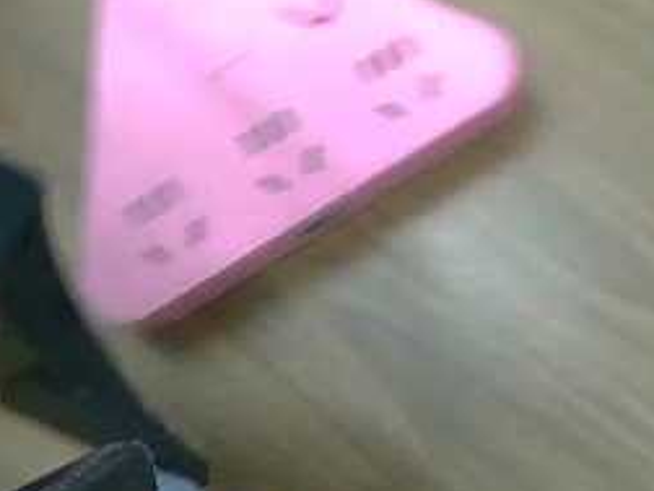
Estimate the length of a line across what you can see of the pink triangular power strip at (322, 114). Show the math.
Actual size: about 12.1 cm
Endpoints: (91, 100), (485, 125)
Apparent size = sqrt((485 - 91)^2 + (125 - 100)^2) = 395 px
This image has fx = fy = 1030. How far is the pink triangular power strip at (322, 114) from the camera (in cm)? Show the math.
Depth = focal length * actual size / apparent size = 1030 * 12.1 / 395 = 31.6 cm
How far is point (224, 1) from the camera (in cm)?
31.1
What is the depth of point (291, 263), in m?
0.339
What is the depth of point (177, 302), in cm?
31.6
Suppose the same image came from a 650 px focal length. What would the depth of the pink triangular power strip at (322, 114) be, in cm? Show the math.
Depth = focal length * actual size / apparent size = 650 * 12.1 / 395 = 19.9 cm
